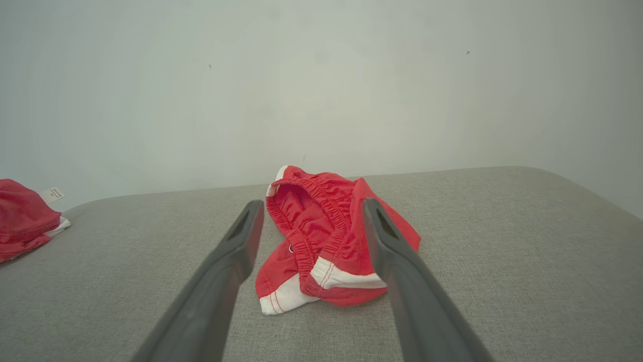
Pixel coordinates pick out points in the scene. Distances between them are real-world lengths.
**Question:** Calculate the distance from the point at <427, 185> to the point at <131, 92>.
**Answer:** 74 cm

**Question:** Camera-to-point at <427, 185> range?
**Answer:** 41 cm

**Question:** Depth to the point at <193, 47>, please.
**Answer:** 55 cm

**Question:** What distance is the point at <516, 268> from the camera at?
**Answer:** 23 cm

